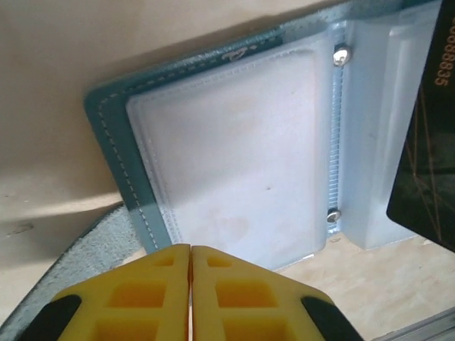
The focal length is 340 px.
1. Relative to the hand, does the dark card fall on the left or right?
Right.
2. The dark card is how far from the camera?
0.104 meters.
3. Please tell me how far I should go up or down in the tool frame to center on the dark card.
0.009 meters up.
